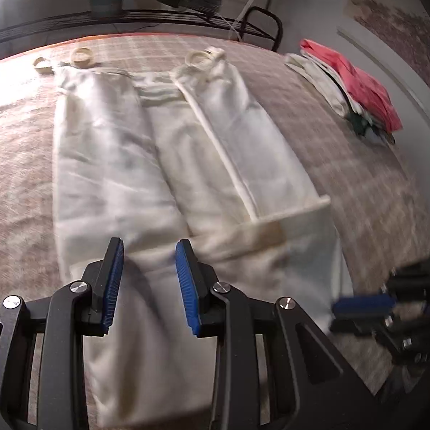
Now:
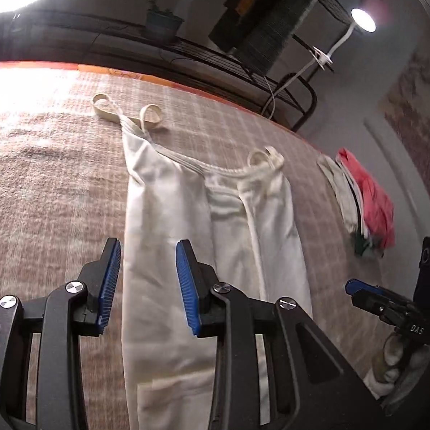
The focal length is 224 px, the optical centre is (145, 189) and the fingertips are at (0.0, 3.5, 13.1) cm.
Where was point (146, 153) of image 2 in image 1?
[67, 74]
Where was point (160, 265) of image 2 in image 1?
[87, 144]
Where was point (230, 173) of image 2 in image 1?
[166, 73]
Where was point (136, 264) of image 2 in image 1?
[62, 147]
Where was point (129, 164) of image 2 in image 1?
[59, 88]
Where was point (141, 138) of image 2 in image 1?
[64, 67]
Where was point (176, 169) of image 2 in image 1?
[93, 74]
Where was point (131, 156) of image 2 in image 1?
[58, 81]
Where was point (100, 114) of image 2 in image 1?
[41, 72]
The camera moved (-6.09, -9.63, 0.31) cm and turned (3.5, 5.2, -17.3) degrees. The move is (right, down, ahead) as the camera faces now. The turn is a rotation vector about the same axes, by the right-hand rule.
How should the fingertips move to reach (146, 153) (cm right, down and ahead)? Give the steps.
In image 1: (67, 74)
Lens distortion: too large to triangulate
Depth ≈ 21.1 cm
Right of the camera = (x - centre x) * depth / focal length = (146 - 145) * 21.1 / 224 = 0.1 cm
Down from the camera = (y - centre y) * depth / focal length = (153 - 189) * 21.1 / 224 = -3.4 cm
From the fingertips = (right, down, depth) - fingertips = (0.1, -3.4, 21.1) - (0.0, 3.5, 13.1) = (0.1, -6.9, 8.0) cm
Between the fingers? no
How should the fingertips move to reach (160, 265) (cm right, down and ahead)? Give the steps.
In image 1: (87, 144)
Lens distortion: small
Corrected for the turn = (87, 144) rotated by (-3.5, -5.2, 17.3) degrees = (80, 139)
Disparity in y = 139 - 265 = -126 px
Pixels from centre = 139 - 189 = -50 px
Depth = (focal length * move down - pixels from centre * move ahead) / disparity = (224 * (-9.63) - (-50) * 0.31) / (-126) = (-2157.12 - (-15.5)) / (-126) = -2141.62 / (-126) = 17.0 cm
Right of the camera ≈ 1.2 cm
Down from the camera ≈ 6.0 cm
From the fingertips = (right, down, depth) - fingertips = (1.2, 6.0, 17.0) - (0.0, 3.5, 13.1) = (1.2, 2.5, 3.9) cm
Between the fingers? no
